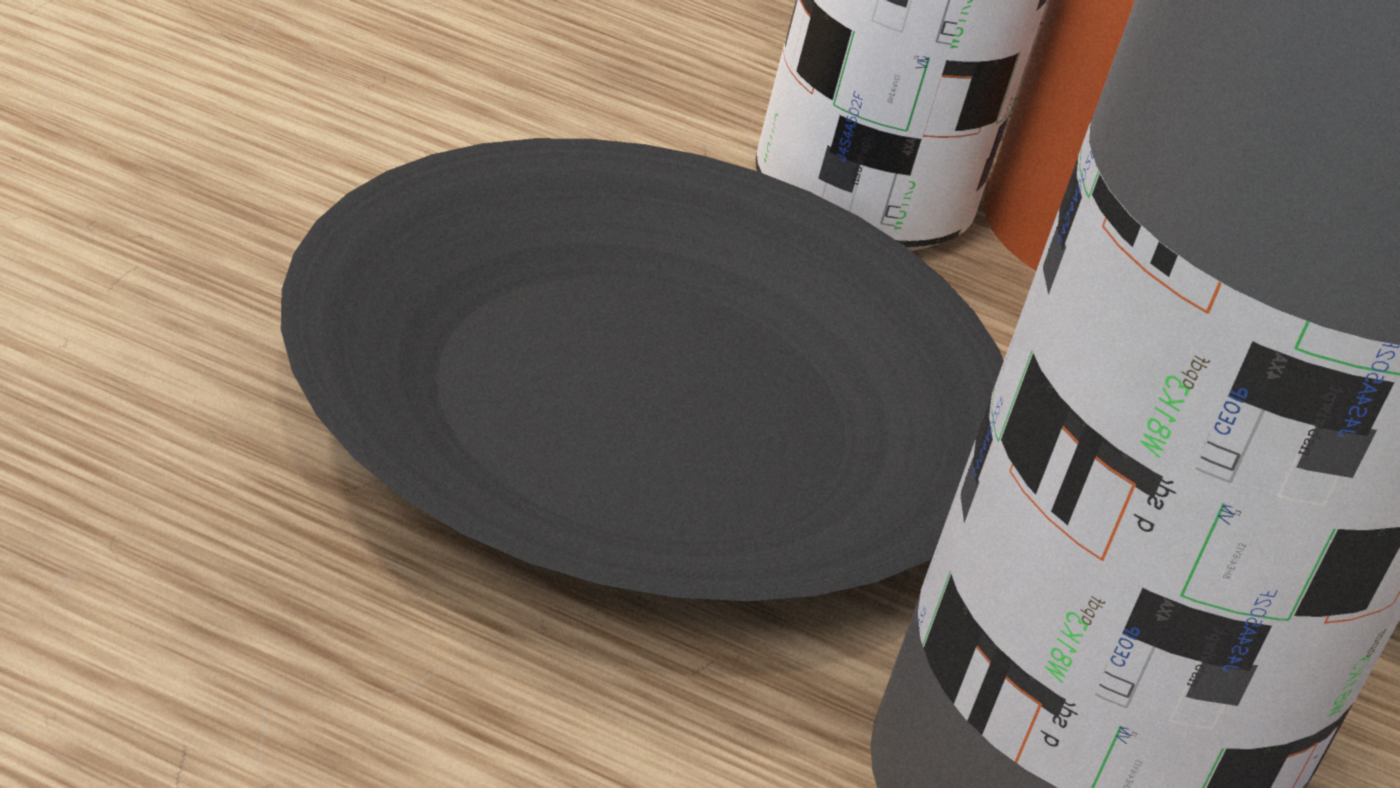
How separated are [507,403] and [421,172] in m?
0.08

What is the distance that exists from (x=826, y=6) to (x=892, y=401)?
0.377 feet

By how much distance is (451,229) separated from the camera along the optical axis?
569 mm

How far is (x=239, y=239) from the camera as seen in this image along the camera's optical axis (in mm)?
570

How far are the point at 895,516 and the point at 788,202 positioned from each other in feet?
0.40

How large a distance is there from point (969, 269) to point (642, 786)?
23.7 cm

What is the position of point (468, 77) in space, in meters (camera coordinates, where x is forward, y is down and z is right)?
(0.660, -0.097, -0.071)

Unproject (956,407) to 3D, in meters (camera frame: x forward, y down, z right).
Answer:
(0.547, 0.003, 0.065)

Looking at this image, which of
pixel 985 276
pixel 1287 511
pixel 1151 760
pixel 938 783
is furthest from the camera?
pixel 985 276

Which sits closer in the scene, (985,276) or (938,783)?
(938,783)

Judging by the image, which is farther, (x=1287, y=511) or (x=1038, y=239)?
(x=1038, y=239)

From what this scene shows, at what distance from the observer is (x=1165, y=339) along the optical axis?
1.182 feet

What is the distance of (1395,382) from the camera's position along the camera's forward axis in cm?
35.0

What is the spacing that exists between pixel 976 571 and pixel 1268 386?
0.08 meters

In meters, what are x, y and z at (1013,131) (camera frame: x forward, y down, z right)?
(0.641, -0.078, 0.093)

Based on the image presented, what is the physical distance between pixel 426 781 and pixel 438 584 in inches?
2.29

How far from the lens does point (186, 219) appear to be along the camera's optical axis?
57.2cm

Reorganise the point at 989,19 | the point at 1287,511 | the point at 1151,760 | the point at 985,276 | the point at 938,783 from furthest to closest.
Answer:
1. the point at 985,276
2. the point at 989,19
3. the point at 938,783
4. the point at 1151,760
5. the point at 1287,511

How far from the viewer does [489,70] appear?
0.67 meters

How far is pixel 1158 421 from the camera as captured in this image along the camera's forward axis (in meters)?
0.37

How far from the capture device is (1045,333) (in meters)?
0.39

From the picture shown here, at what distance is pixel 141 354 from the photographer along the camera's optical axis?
52.4cm
